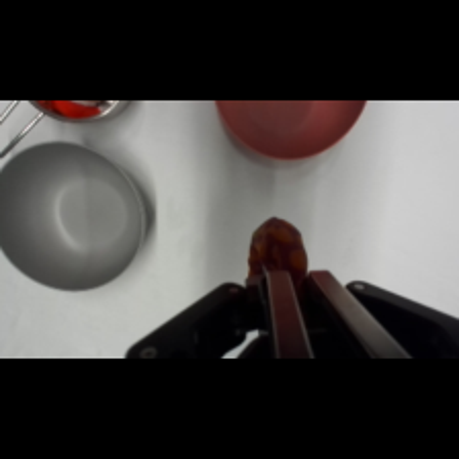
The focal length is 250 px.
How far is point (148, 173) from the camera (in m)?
0.34
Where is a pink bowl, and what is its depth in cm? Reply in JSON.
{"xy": [289, 126], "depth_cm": 33.1}
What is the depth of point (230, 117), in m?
0.30
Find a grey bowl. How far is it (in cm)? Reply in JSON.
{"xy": [70, 214], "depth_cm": 34.3}
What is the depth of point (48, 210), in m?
0.33
